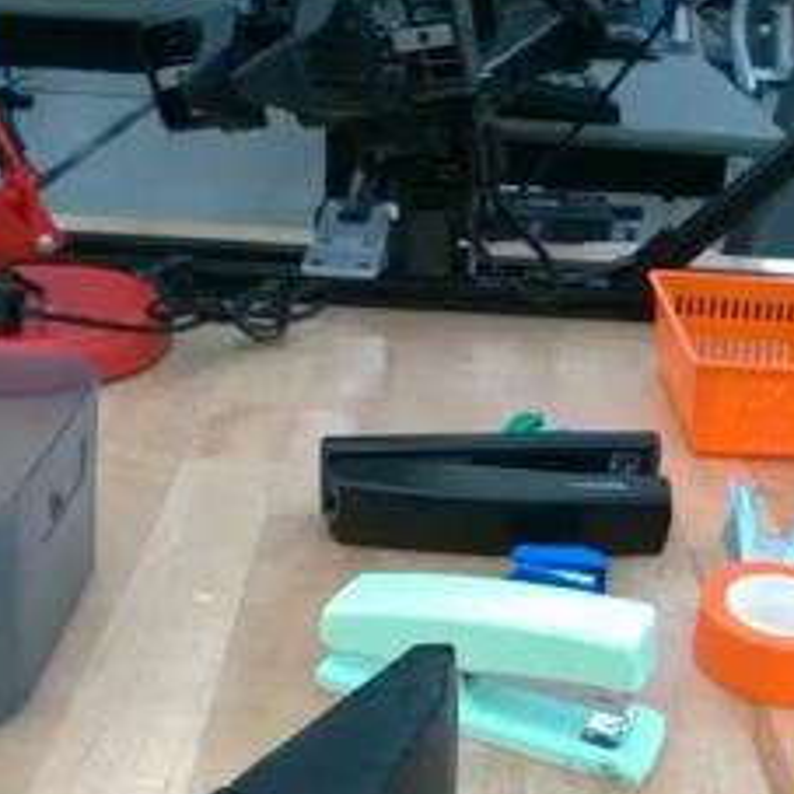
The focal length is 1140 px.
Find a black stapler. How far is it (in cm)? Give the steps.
Position in the image: (424, 491)
Endpoints: (323, 493), (669, 493)
Size in the image = 669 − 323 = 346 px
Actual size ≈ 14.8 cm
Distance = focal length × actual size / size in the image = 1140 × 14.8 / 346 = 48.8 cm
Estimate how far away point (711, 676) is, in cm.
42.5
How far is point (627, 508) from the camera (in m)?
0.49
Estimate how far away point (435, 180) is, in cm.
73.9
